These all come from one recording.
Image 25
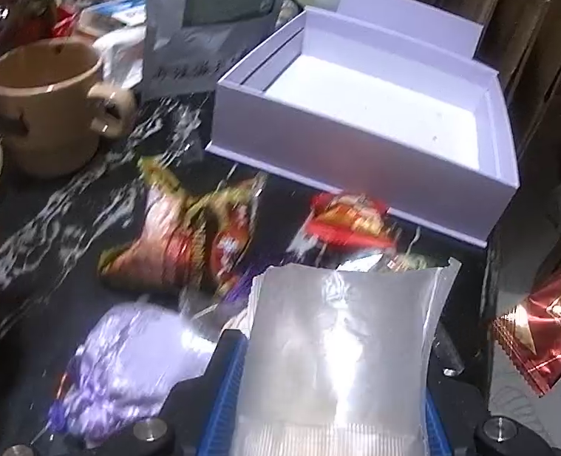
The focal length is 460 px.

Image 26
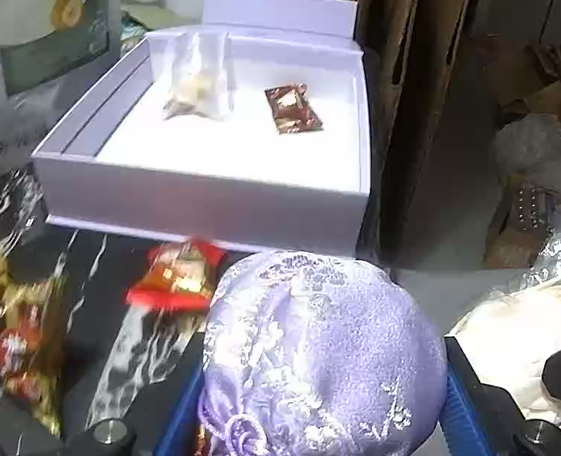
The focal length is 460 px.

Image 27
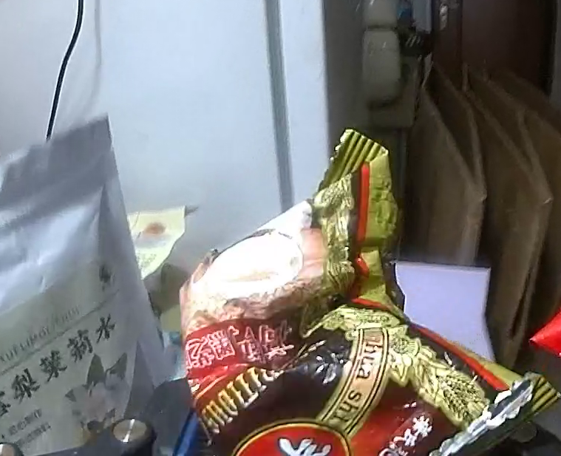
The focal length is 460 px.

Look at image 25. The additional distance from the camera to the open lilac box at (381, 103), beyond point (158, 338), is 248 mm.
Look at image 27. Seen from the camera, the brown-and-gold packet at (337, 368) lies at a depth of 70 mm.
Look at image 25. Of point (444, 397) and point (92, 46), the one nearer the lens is point (444, 397).
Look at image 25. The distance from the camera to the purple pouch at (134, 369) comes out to 174 mm.
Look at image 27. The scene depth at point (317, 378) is 69 mm.
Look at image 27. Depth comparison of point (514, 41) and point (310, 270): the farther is point (514, 41).
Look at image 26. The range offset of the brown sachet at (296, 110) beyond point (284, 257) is 293 mm.
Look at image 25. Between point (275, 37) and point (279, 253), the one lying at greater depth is point (275, 37).
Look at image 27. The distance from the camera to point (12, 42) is 487 mm.
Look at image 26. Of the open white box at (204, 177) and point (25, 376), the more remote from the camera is the open white box at (204, 177).
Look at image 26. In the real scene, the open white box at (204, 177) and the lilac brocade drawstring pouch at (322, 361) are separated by 186 mm, point to point.
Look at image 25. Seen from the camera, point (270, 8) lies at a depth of 417 mm.
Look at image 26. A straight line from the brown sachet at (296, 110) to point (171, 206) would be 179 mm long.
